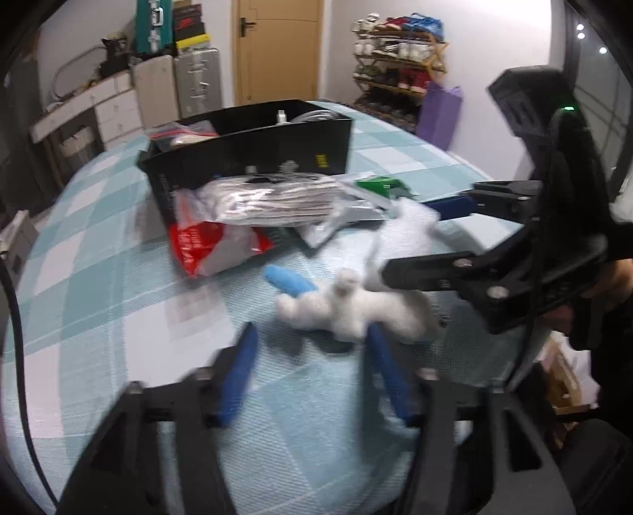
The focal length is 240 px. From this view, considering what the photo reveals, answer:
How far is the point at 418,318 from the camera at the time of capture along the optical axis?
11.6 cm

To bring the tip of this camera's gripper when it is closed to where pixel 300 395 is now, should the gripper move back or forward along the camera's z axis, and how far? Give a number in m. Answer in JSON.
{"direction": "back", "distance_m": 0.024}

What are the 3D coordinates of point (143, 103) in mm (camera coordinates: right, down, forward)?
(-1222, -1145, 1119)

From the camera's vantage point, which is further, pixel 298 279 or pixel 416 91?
pixel 416 91

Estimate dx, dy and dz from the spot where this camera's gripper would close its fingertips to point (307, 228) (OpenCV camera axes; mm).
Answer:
(-4, -59, 36)

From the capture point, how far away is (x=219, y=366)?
8.0cm

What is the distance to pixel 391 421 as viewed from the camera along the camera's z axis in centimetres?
9.8

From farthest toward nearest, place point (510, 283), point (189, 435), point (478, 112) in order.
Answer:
point (478, 112) → point (510, 283) → point (189, 435)

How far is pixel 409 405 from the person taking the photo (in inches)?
2.47

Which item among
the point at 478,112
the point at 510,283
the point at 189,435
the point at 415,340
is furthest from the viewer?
the point at 478,112

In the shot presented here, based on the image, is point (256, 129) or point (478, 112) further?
point (478, 112)

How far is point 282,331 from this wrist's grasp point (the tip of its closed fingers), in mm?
18

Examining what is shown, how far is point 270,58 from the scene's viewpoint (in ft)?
5.500

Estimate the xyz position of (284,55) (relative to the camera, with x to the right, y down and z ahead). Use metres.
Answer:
(-0.293, -2.018, 1.698)

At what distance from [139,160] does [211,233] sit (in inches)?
3.17

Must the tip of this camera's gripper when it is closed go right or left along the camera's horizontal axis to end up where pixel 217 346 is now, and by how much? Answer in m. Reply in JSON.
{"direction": "left", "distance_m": 0.054}

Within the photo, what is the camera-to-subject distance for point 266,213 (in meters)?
0.132

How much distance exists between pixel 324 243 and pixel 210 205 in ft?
0.286

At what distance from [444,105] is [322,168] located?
1314 millimetres

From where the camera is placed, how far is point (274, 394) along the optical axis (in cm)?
10.6

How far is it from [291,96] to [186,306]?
264.0cm

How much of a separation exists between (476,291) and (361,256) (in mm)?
97

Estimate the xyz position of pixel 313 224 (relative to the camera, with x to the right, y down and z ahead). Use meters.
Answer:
(-0.001, -0.027, 0.166)

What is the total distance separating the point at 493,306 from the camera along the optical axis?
70mm

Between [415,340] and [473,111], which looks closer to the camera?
[415,340]

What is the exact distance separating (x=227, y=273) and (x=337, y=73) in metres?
2.557

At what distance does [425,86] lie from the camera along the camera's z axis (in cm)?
103.6
